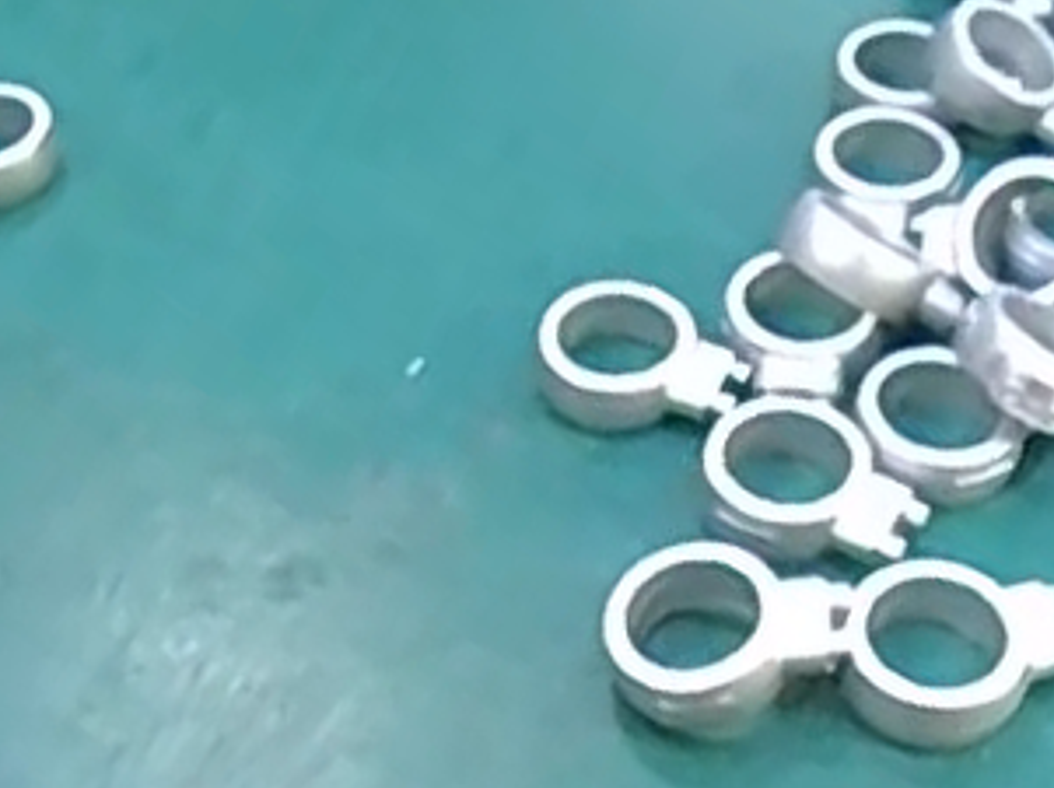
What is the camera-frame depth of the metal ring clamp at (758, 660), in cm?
28.1
